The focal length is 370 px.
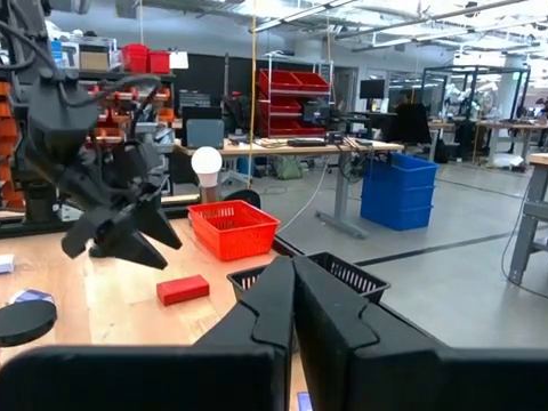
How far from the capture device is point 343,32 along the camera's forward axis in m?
5.120

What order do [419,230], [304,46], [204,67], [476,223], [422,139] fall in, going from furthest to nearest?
[304,46] → [422,139] → [204,67] → [476,223] → [419,230]

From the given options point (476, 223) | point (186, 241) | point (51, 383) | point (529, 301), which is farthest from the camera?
point (476, 223)

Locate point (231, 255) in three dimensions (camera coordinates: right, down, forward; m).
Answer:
(-0.068, 0.078, 0.582)

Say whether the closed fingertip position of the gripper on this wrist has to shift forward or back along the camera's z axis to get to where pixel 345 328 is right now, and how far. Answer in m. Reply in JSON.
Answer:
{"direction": "back", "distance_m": 0.044}

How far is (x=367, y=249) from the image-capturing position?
9.214 feet

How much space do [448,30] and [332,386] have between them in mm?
6180

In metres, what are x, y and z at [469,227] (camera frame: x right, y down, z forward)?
(1.725, 0.198, 3.361)

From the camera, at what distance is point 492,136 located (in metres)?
5.807

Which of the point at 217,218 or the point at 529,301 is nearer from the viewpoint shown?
the point at 217,218

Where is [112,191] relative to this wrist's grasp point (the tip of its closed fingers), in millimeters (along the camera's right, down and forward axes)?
(-188, -36, 301)

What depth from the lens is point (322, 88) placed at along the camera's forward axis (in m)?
4.805

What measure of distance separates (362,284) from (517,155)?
662.0 cm

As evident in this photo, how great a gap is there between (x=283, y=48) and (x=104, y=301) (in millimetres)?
5207

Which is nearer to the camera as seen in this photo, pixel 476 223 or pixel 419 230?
pixel 419 230

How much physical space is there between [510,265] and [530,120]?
13.505 feet

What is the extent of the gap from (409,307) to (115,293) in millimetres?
1870

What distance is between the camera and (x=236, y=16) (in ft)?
15.437

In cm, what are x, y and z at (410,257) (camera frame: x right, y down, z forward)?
(97.0, 37.2, 269.9)

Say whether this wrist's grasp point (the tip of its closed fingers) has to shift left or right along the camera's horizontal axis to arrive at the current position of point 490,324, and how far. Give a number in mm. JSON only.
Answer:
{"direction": "right", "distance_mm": 1085}

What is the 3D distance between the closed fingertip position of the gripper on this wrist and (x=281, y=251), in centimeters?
51.4

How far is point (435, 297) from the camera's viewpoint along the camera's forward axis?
7.070 feet

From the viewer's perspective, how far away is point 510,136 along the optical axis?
19.799 ft

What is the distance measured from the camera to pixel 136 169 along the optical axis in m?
0.415

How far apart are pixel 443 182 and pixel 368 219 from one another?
2196 millimetres

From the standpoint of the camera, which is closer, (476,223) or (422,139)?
(476,223)

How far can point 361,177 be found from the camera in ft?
11.808
